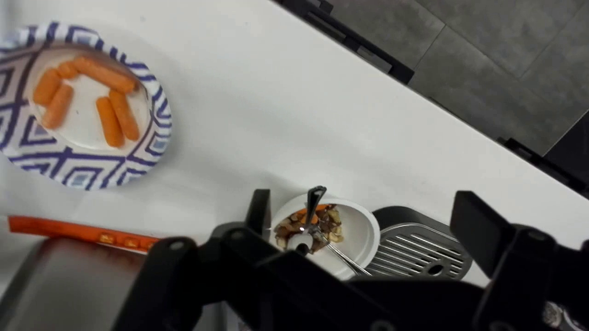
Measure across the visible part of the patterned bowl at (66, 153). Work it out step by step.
Physical size ~ 14.9 cm
Edge pixels: (86, 27), (86, 189)
Apparent size = 189 - 27 = 162 px
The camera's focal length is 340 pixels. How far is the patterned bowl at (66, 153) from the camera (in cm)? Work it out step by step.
Distance = focal length * physical size / apparent size = 340 * 14.9 / 162 = 31.3 cm
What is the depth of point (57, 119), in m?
0.315
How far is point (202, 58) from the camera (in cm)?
32.2
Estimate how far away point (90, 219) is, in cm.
39.8
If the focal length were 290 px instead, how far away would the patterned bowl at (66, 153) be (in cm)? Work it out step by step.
Distance = focal length * physical size / apparent size = 290 * 14.9 / 162 = 26.7 cm
